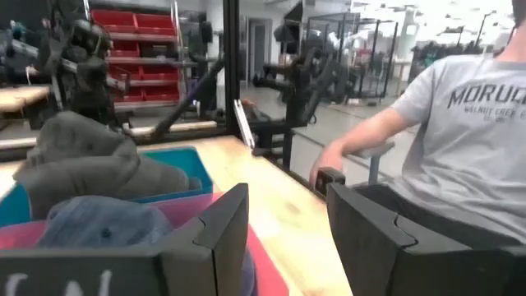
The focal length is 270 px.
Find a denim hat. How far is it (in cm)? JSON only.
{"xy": [99, 222], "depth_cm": 25.4}
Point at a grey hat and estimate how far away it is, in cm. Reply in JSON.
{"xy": [90, 160], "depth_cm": 32.6}
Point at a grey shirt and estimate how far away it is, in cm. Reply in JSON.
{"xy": [460, 148], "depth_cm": 58.1}
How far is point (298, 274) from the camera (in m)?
0.315
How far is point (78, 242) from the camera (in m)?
0.245
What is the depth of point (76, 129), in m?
0.383
